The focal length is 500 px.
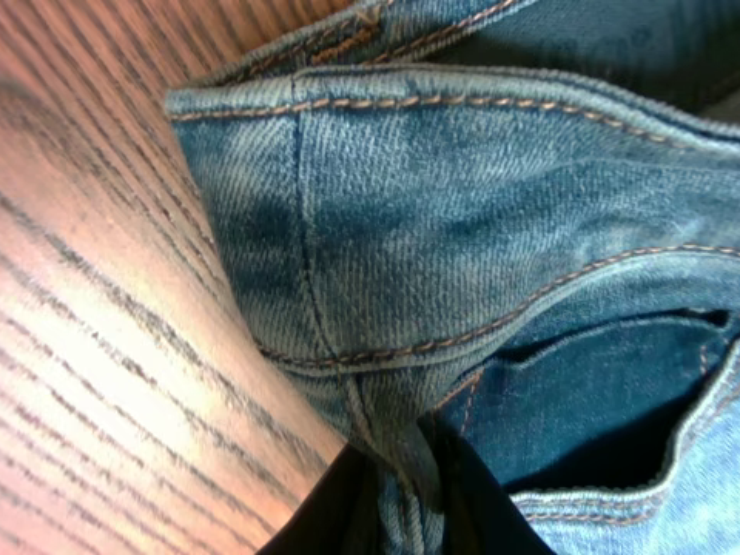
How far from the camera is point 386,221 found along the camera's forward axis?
0.278 ft

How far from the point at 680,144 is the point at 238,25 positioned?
0.08 meters

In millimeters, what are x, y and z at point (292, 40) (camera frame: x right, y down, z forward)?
(-12, -38, 82)

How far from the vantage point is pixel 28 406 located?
0.324 ft

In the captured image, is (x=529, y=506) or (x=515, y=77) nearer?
(x=515, y=77)

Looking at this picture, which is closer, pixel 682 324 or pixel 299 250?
pixel 299 250

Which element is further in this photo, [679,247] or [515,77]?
[679,247]

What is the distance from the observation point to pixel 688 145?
0.281 feet

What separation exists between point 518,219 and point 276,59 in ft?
0.16

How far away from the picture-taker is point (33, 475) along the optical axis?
104 millimetres

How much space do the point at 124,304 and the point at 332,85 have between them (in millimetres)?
54

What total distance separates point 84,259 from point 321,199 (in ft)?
0.14

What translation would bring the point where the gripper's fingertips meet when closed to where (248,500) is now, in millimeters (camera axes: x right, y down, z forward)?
(-34, 15, 18)

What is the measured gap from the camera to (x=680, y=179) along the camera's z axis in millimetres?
91

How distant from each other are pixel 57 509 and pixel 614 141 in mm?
130

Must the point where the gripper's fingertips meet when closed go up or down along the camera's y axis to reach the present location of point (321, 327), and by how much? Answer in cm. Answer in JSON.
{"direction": "up", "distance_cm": 2.5}

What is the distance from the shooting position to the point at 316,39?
0.08 meters

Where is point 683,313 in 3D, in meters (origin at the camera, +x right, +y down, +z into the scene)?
(0.072, 0.008, 0.108)

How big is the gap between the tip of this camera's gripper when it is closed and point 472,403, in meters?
0.02

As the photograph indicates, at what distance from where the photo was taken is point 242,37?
8.1 centimetres

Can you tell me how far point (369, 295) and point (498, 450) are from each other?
0.05 m

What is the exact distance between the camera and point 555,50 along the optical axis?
0.290ft

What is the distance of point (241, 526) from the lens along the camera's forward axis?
0.12m

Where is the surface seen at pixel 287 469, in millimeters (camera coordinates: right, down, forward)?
(-18, 42, 111)

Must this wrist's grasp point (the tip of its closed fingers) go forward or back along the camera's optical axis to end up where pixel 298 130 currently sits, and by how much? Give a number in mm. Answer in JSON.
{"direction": "back", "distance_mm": 18}
